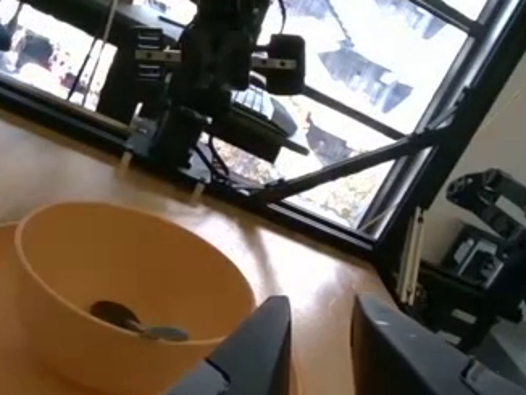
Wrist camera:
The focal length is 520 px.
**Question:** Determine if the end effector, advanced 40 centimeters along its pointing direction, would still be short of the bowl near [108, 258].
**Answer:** Nope.

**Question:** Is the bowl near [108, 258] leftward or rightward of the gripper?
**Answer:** Left.

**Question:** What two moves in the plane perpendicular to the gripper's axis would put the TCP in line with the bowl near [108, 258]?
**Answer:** Left 12.8 centimeters, then down 9.4 centimeters.

